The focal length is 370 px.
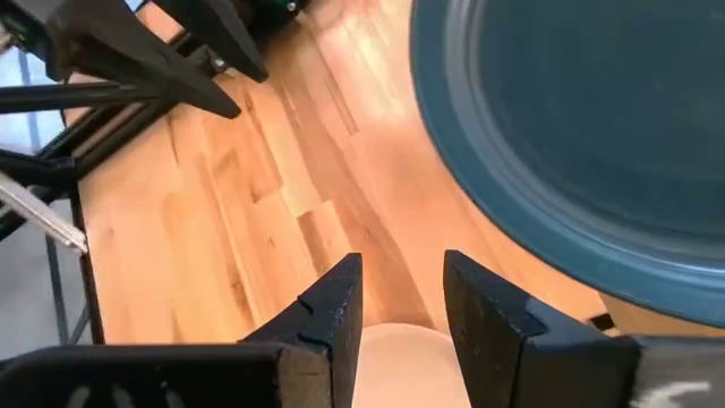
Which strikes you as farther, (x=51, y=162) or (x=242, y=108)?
(x=51, y=162)

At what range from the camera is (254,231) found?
40.3cm

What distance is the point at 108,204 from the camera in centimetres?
50.4

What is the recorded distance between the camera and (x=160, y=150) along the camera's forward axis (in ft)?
1.57

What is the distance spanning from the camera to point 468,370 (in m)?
0.09

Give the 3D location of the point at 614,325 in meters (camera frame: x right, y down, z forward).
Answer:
(0.177, 0.087, 0.263)

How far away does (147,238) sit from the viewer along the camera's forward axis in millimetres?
465

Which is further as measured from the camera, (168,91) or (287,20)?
(287,20)

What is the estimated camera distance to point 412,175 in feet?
1.12

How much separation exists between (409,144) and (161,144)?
33.8 cm

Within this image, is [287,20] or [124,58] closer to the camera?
[124,58]

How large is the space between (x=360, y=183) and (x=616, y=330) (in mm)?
239

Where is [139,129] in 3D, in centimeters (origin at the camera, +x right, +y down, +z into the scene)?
(-31.1, -10.2, 49.5)

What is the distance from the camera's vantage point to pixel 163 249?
0.45 m

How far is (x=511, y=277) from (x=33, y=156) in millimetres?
613

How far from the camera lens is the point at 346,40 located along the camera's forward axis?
39.3 cm

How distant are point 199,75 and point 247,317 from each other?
28.5 cm

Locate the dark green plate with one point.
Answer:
(589, 125)
